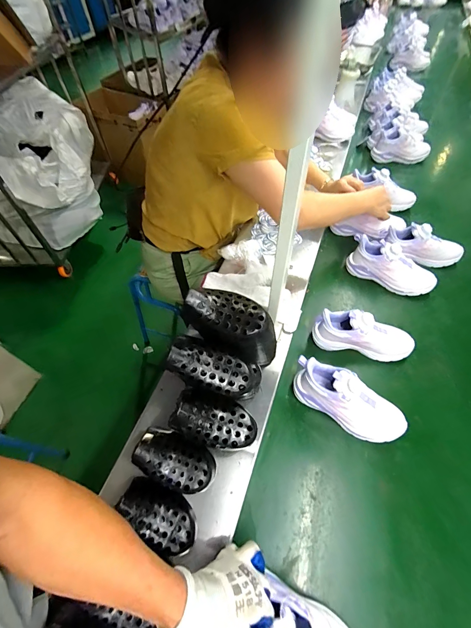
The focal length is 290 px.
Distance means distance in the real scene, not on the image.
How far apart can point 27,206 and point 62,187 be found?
21.9cm

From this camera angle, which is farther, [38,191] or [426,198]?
[38,191]

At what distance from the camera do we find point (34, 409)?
76.13 inches

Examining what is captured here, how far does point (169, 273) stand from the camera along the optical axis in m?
0.95

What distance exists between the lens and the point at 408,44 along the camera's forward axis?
5.089 ft

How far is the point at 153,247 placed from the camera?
90.9 centimetres

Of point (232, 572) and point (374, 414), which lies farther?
point (374, 414)

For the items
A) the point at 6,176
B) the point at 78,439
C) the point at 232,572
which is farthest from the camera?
the point at 78,439

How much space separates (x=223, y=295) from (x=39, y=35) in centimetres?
198.4

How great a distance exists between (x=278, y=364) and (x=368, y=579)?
0.38 m

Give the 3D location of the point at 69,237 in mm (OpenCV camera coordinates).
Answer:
(-1035, -477, 1827)

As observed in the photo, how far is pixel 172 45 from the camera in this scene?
2.11m

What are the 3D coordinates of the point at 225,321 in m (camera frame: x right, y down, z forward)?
(-0.016, 0.013, 0.483)

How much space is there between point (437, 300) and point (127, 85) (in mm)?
2575

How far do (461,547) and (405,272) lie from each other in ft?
1.83

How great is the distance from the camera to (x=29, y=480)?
27.5 centimetres

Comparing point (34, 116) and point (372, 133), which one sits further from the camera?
point (34, 116)

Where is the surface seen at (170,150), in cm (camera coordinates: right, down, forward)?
(-15.5, -39.2, 70.3)

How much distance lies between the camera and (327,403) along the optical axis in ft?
1.85

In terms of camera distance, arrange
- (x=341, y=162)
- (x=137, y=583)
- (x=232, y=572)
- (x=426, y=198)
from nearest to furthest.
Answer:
(x=137, y=583) → (x=232, y=572) → (x=426, y=198) → (x=341, y=162)

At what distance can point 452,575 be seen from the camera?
48.1 centimetres

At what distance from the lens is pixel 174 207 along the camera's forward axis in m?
0.80

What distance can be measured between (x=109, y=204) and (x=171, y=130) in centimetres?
181.6
